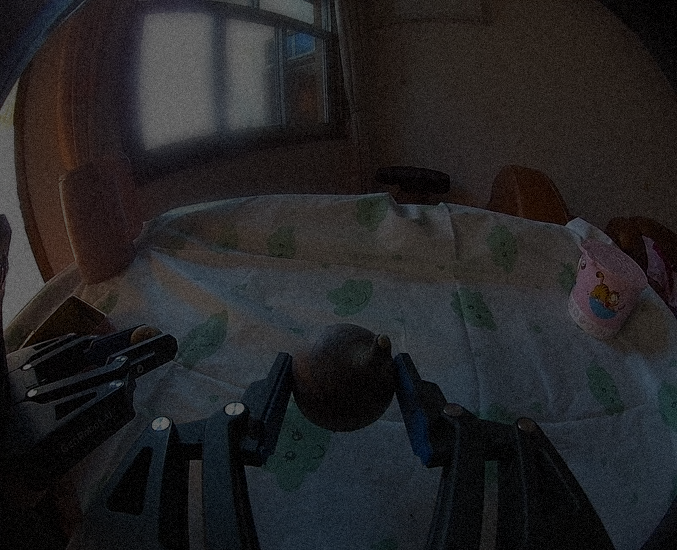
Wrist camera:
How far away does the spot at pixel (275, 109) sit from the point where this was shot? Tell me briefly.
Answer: 1.445 m from the camera.
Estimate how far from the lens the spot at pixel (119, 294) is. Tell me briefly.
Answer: Approximately 0.275 m.
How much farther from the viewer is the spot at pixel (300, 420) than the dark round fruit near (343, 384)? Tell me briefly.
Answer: About 0.059 m.
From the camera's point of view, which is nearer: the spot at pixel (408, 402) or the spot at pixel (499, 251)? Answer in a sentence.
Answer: The closer one is the spot at pixel (408, 402).
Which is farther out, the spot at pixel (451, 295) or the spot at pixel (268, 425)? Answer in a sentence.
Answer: The spot at pixel (451, 295) is further.
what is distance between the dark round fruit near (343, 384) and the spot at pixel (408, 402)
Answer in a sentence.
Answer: They're about 0.025 m apart.
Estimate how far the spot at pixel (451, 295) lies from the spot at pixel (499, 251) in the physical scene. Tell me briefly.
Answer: 0.094 m or so.
